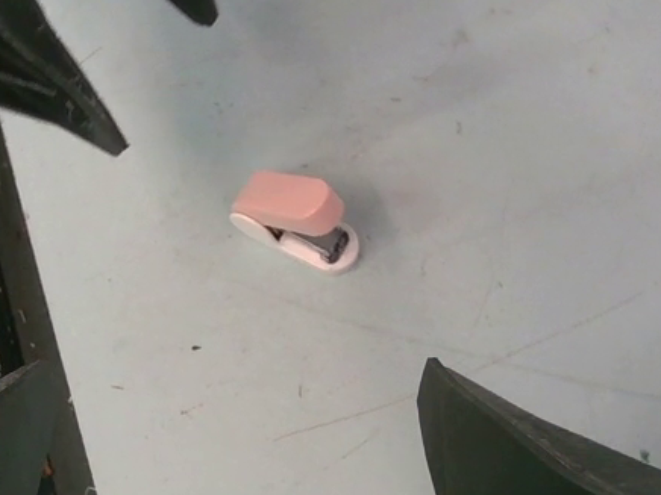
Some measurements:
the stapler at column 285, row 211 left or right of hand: right
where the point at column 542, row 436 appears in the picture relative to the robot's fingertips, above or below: below
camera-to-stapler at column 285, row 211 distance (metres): 0.30
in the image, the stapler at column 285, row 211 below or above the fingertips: above
